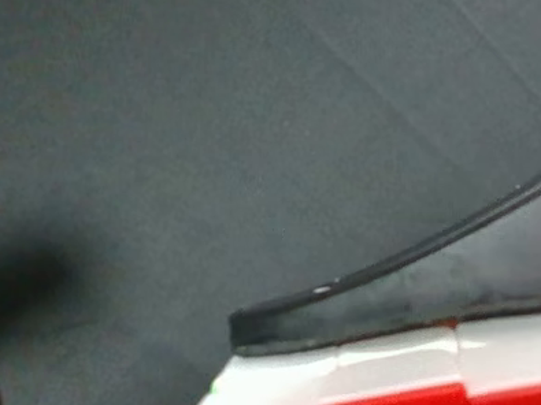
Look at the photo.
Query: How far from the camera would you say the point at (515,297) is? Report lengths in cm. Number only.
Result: 13.2
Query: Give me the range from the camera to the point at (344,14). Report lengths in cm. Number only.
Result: 53.6
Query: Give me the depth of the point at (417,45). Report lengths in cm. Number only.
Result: 55.3
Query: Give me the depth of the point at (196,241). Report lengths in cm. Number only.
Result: 42.0
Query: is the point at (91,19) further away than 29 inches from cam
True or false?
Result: false
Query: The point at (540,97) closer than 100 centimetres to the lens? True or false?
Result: true
